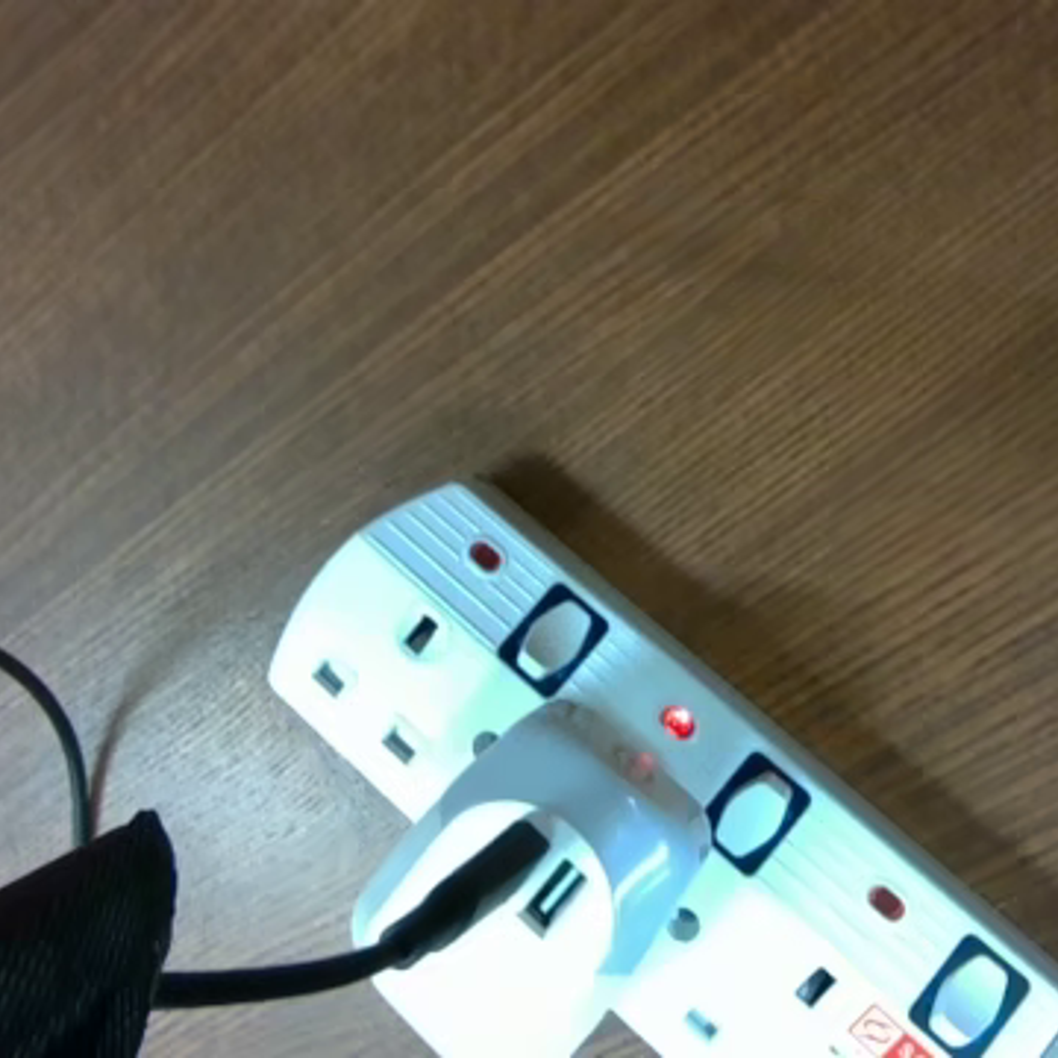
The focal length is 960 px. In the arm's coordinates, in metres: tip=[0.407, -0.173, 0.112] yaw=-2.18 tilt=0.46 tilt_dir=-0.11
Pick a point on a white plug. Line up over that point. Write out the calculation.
White plug: pixel (512, 994)
Going straight down, the gripper lands at: (761, 670)
Error right in the picture ≈ -0.037 m
Error up in the picture ≈ -0.049 m
Picture right, in the arm's axes = (cos(yaw), sin(yaw)) = (cos(-2.18), sin(-2.18)) = (-0.572, -0.820)
Picture up, in the arm's axes = (-sin(yaw), cos(yaw)) = (0.820, -0.572)
Move = error right × picture right + error up × picture up = -0.037 × (-0.572, -0.820) + (-0.049) × (0.820, -0.572) = (-0.019, 0.058) m
Goal = tip + move = (0.407, -0.173) + (-0.019, 0.058) = (0.388, -0.115) m
Distance to move = √((-0.019)² + 0.058²) = 0.061 m
Already lined up (within 0.02 m)? 0.061 ≥ 0.02, so no
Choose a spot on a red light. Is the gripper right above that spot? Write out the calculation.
Red light: pixel (677, 718)
Going straight down, the gripper lands at: (761, 670)
Error right in the picture ≈ -0.016 m
Error up in the picture ≈ -0.007 m
Picture right, in the arm's axes = (cos(yaw), sin(yaw)) = (cos(-2.18), sin(-2.18)) = (-0.572, -0.820)
Picture up, in the arm's axes = (-sin(yaw), cos(yaw)) = (0.820, -0.572)
Move = error right × picture right + error up × picture up = -0.016 × (-0.572, -0.820) + (-0.007) × (0.820, -0.572) = (0.003, 0.017) m
Goal = tip + move = (0.407, -0.173) + (0.003, 0.017) = (0.410, -0.156) m
Distance to move = √(0.003² + 0.017²) = 0.017 m
Lined up (within 0.02 m)? 0.017 < 0.02, so yes
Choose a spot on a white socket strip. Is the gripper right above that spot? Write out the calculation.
White socket strip: pixel (853, 959)
Going straight down, the gripper lands at: (761, 670)
Error right in the picture ≈ 0.021 m
Error up in the picture ≈ -0.053 m
Picture right, in the arm's axes = (cos(yaw), sin(yaw)) = (cos(-2.18), sin(-2.18)) = (-0.572, -0.820)
Picture up, in the arm's axes = (-sin(yaw), cos(yaw)) = (0.820, -0.572)
Move = error right × picture right + error up × picture up = 0.021 × (-0.572, -0.820) + (-0.053) × (0.820, -0.572) = (-0.055, 0.013) m
Goal = tip + move = (0.407, -0.173) + (-0.055, 0.013) = (0.352, -0.160) m
Distance to move = √((-0.055)² + 0.013²) = 0.057 m
Lined up (within 0.02 m)? 0.057 ≥ 0.02, so no
